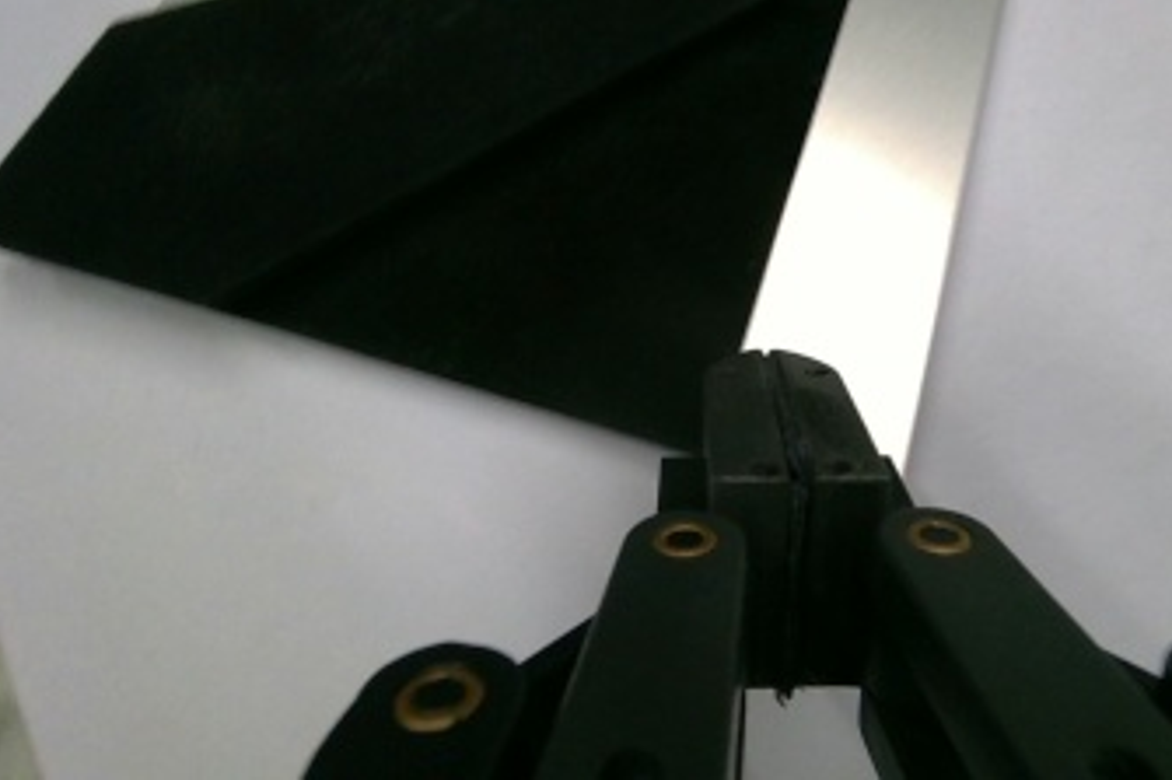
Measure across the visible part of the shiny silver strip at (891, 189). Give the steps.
Actual size ≈ 2.9 cm
Endpoints: (799, 170), (957, 203)
Size in the image = √((957 - 799)² + (203 - 170)²) = 161 px
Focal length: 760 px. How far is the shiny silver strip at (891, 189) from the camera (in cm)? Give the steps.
Depth = focal length · actual size / size in the image = 760 · 2.9 / 161 = 13.7 cm
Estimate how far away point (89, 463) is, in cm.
12.2
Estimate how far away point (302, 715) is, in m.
0.109
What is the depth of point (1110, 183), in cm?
13.8
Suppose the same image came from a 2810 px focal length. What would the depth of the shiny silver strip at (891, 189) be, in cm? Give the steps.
Depth = focal length · actual size / size in the image = 2810 · 2.9 / 161 = 50.6 cm
